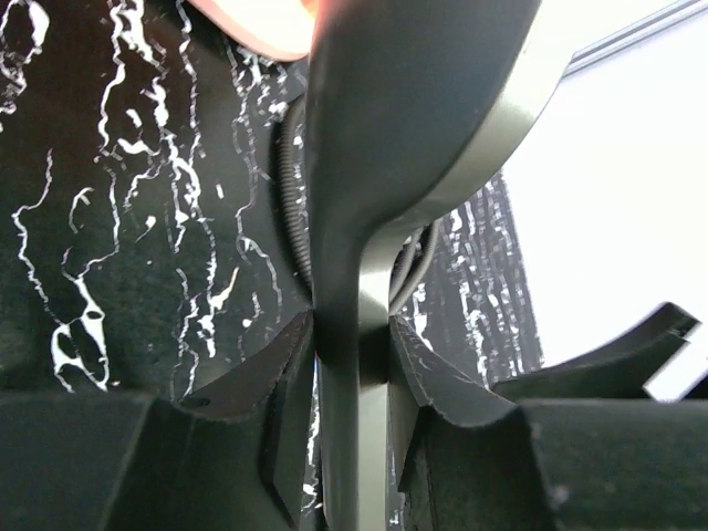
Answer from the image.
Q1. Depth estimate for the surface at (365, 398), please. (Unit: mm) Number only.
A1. 139

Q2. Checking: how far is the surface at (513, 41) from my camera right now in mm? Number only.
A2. 75

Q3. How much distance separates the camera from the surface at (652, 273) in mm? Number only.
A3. 721

